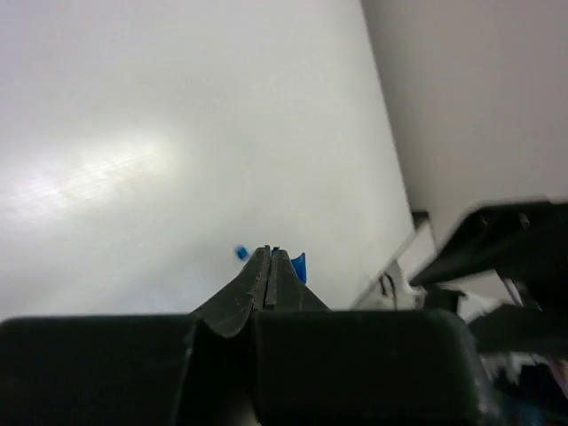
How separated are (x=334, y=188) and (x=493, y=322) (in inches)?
15.92

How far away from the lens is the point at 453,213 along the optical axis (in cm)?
84.3

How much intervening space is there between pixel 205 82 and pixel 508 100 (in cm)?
59.6

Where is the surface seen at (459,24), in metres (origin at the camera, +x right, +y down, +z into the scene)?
(0.337, -0.371, 0.676)

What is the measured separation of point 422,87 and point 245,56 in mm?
463

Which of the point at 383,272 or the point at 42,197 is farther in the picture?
the point at 383,272

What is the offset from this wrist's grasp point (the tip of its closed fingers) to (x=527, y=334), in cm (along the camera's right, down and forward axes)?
(15.2, 5.5, 6.0)

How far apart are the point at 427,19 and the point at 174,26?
0.55 metres

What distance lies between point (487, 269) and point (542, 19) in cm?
63.1

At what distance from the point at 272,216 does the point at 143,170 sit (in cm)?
19.4

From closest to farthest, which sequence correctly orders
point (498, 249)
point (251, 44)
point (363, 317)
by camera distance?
point (363, 317) < point (498, 249) < point (251, 44)

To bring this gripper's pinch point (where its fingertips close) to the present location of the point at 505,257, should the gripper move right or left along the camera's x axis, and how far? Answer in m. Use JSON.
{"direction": "right", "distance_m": 0.134}

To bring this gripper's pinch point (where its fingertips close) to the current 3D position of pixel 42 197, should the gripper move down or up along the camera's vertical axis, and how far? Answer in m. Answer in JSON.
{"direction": "up", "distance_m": 0.032}

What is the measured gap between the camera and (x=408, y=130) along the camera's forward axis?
0.82m

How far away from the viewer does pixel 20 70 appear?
0.959 feet

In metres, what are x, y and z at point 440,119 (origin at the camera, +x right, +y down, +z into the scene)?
(0.341, -0.209, 0.771)

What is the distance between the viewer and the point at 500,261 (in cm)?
20.2

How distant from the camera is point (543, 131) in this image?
26.16 inches

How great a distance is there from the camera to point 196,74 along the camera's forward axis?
419mm

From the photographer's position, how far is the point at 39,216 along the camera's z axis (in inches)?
11.70

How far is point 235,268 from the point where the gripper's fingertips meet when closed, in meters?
0.31

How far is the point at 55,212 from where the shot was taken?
1.003 feet

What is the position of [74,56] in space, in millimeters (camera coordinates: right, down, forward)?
(-199, -147, 322)

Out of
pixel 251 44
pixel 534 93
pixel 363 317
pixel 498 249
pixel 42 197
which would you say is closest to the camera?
pixel 363 317

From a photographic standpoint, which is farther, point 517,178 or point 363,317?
point 517,178

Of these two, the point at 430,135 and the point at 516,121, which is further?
the point at 430,135

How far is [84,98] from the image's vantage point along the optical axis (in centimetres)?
32.7
